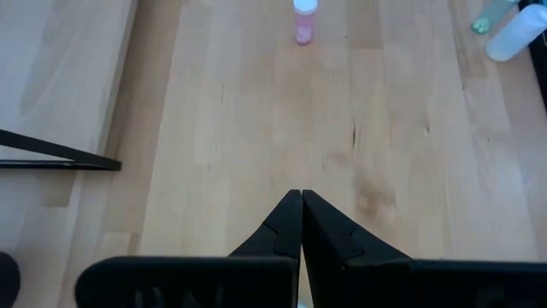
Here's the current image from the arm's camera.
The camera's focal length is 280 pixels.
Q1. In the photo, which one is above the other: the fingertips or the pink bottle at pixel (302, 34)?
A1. The pink bottle at pixel (302, 34) appears above the fingertips in the photo.

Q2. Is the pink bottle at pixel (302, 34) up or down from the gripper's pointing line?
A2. You'd move up.

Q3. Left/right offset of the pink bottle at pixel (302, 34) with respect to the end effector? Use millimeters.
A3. 24 mm to the right or so.

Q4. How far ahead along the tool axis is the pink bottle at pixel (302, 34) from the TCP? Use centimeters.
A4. Approximately 29.3 cm.

